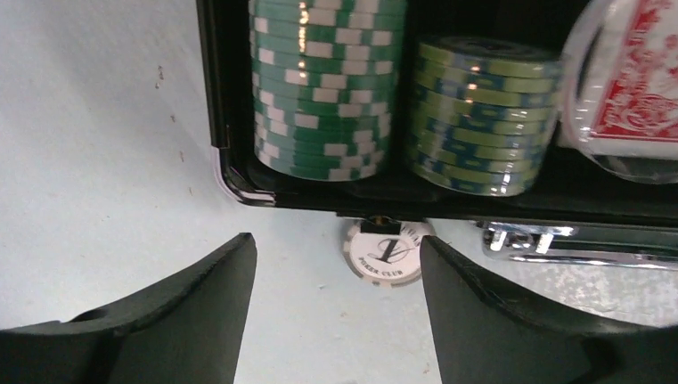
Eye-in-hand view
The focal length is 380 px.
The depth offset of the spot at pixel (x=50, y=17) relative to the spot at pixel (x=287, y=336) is -0.064 meters.
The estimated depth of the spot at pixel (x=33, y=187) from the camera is 0.158 meters.
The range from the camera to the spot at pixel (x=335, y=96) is 0.089 meters.
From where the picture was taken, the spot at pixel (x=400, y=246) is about 0.165 meters away.
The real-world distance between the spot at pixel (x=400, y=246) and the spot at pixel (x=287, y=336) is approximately 0.077 meters.
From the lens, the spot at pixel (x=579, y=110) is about 0.105 meters away.
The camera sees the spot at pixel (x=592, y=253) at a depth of 0.154 meters.
